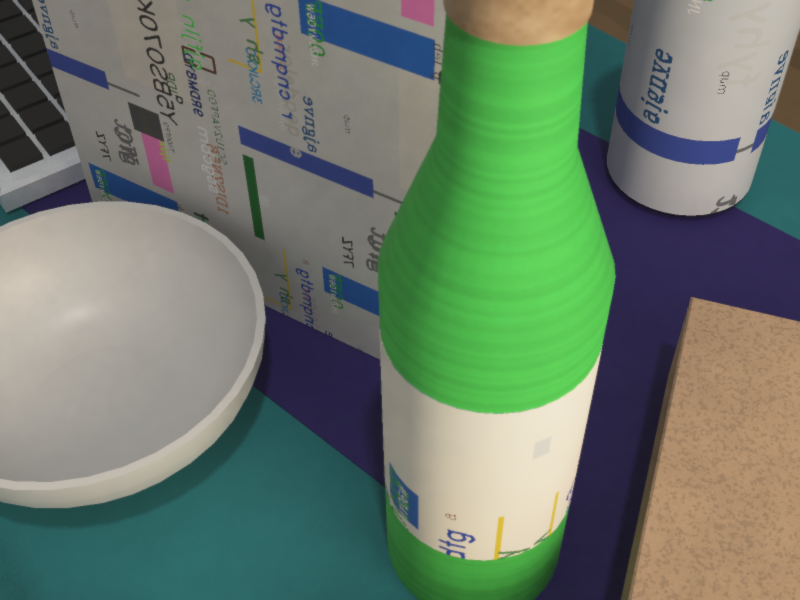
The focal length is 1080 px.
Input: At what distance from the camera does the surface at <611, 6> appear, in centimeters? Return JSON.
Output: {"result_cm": 168.6}
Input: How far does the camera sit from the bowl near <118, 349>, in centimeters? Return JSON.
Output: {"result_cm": 42.9}
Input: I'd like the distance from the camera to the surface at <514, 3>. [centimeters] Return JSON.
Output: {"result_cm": 20.0}
